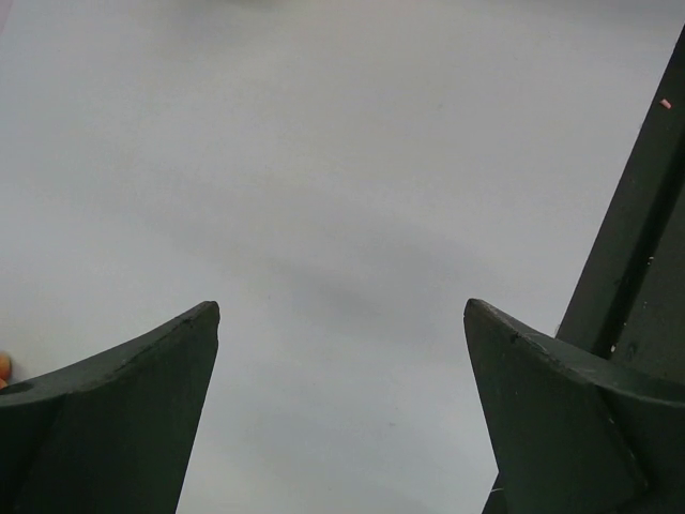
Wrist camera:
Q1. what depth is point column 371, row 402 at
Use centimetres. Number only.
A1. 37.7

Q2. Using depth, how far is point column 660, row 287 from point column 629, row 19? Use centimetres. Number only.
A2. 22.5

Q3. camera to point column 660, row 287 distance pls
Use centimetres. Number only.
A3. 32.8

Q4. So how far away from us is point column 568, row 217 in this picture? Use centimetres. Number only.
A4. 35.0

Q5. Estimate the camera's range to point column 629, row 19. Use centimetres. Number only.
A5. 34.9

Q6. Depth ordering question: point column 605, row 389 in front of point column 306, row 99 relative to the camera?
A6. yep

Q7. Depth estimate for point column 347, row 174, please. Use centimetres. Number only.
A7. 39.7

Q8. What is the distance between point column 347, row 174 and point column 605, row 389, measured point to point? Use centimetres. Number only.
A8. 34.6

